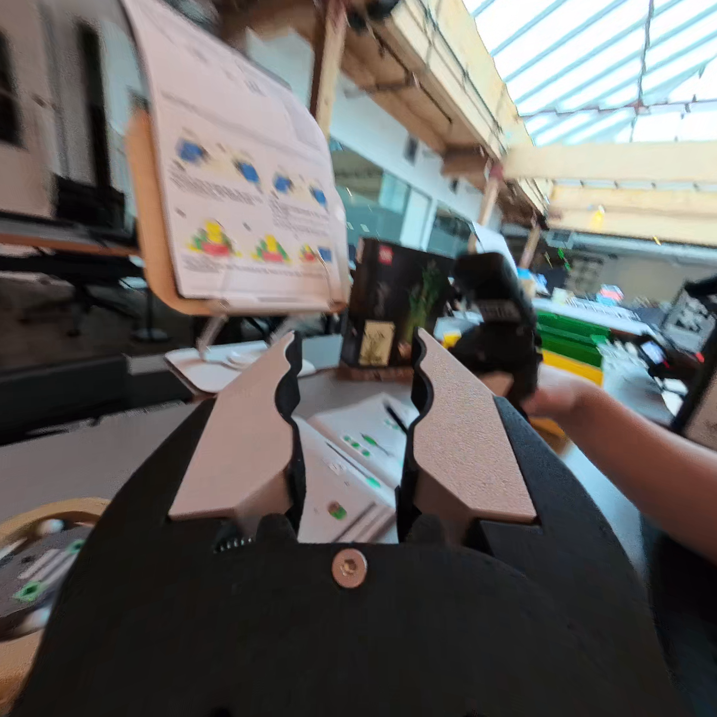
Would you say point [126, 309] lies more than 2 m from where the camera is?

Yes.

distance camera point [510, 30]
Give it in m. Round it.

Approximately 4.4 m.

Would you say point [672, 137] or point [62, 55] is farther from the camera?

Point [672, 137].

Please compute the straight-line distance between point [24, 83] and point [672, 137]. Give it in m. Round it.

Approximately 8.4 m.

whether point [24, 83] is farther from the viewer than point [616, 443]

Yes.

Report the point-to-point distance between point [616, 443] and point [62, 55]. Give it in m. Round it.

Approximately 4.8 m.

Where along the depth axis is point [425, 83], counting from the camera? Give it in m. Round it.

Approximately 4.6 m.

